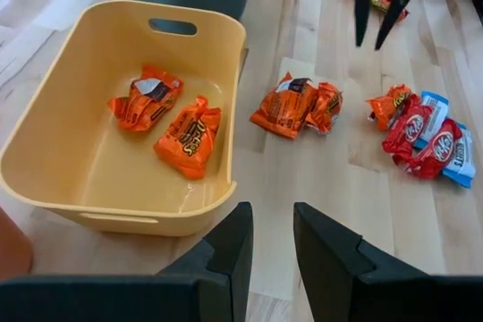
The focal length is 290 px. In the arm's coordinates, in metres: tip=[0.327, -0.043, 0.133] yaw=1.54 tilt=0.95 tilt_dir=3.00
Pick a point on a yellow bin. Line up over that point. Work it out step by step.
Yellow bin: pixel (80, 168)
Spot straight below the gripper: (234, 287)
Offset right in the image: about -0.137 m
Offset up in the image: about 0.090 m
Image right, in the arm's axes = (cos(yaw), sin(yaw)) = (cos(1.54), sin(1.54)) = (0.031, 1.000)
Image up, in the arm's axes = (-sin(yaw), cos(yaw)) = (-1.000, 0.031)
Move = offset right * image right + offset up * image up = -0.137 * (0.031, 1.000) + 0.090 * (-1.000, 0.031) = (-0.094, -0.134) m
New position = tip + move = (0.327, -0.043) + (-0.094, -0.134) = (0.233, -0.177) m
Length of the move = sqrt((-0.094)^2 + (-0.134)^2) = 0.164 m
Lined up already (within 0.02 m)? 0.164 >= 0.02, so no
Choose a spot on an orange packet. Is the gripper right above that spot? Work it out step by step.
Orange packet: pixel (184, 146)
Spot straight below the gripper: (234, 287)
Offset right in the image: about -0.050 m
Offset up in the image: about 0.110 m
Image right, in the arm's axes = (cos(yaw), sin(yaw)) = (cos(1.54), sin(1.54)) = (0.031, 1.000)
Image up, in the arm's axes = (-sin(yaw), cos(yaw)) = (-1.000, 0.031)
Move = offset right * image right + offset up * image up = -0.050 * (0.031, 1.000) + 0.110 * (-1.000, 0.031) = (-0.112, -0.047) m
New position = tip + move = (0.327, -0.043) + (-0.112, -0.047) = (0.215, -0.090) m
Length of the move = sqrt((-0.112)^2 + (-0.047)^2) = 0.121 m
Lined up (within 0.02 m)? 0.121 >= 0.02, so no
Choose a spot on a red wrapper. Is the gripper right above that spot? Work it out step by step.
Red wrapper: pixel (427, 165)
Spot straight below the gripper: (234, 287)
Offset right in the image: about 0.187 m
Offset up in the image: about 0.114 m
Image right, in the arm's axes = (cos(yaw), sin(yaw)) = (cos(1.54), sin(1.54)) = (0.031, 1.000)
Image up, in the arm's axes = (-sin(yaw), cos(yaw)) = (-1.000, 0.031)
Move = offset right * image right + offset up * image up = 0.187 * (0.031, 1.000) + 0.114 * (-1.000, 0.031) = (-0.108, 0.191) m
New position = tip + move = (0.327, -0.043) + (-0.108, 0.191) = (0.219, 0.148) m
Length of the move = sqrt((-0.108)^2 + 0.191^2) = 0.219 m
Lined up (within 0.02 m)? 0.219 >= 0.02, so no
